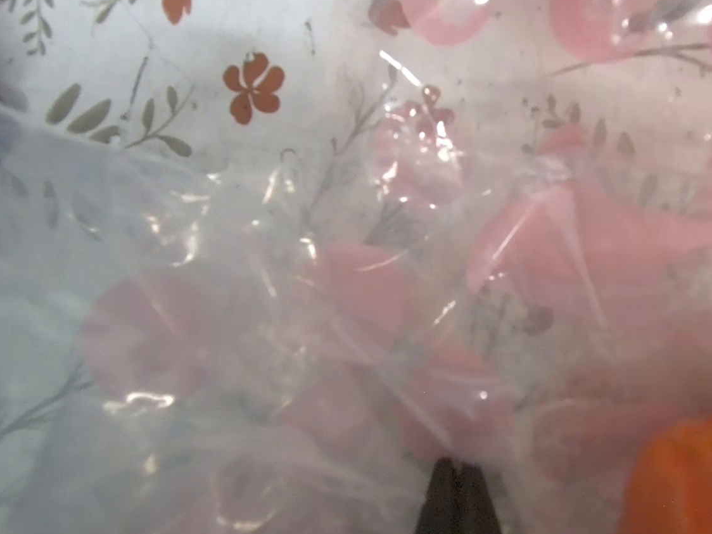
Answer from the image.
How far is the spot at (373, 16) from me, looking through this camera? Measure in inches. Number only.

4.3

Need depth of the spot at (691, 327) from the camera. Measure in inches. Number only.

3.4

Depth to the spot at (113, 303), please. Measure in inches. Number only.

4.8

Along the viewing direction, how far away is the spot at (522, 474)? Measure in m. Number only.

0.095

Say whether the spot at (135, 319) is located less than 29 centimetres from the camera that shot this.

yes

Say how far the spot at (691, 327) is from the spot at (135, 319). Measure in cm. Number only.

13.4

